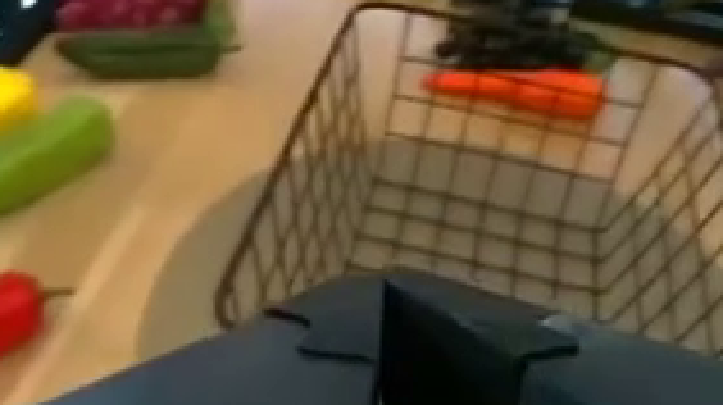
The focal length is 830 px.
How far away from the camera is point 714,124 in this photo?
69.6 centimetres

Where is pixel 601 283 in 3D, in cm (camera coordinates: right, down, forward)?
(15.0, 5.1, 54.0)

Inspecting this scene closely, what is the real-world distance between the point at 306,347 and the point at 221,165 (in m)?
0.524

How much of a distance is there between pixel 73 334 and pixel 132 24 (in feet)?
1.025

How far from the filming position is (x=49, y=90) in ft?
2.044

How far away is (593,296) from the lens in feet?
1.744

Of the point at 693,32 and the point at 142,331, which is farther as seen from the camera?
the point at 693,32

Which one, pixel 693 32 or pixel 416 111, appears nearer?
pixel 416 111

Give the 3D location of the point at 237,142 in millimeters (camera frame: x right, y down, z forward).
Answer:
(-92, -44, 603)

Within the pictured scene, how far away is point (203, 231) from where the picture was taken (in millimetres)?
528

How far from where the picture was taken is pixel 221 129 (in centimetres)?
61.1

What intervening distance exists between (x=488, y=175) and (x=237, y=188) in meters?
0.181

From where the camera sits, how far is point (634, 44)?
2.567ft

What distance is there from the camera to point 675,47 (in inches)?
31.09

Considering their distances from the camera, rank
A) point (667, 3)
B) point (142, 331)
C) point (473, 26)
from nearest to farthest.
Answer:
point (142, 331)
point (473, 26)
point (667, 3)

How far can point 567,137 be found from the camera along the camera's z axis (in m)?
0.654

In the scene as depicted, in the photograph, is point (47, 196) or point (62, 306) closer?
point (62, 306)

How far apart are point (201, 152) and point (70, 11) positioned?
206mm

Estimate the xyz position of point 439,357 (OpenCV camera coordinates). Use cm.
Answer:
(0.7, 1.4, 7.7)

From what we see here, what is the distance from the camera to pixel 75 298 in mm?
475

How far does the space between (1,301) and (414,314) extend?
0.403 metres

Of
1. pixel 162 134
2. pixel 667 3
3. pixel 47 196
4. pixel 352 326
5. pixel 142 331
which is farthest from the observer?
pixel 667 3

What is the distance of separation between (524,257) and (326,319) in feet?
1.591
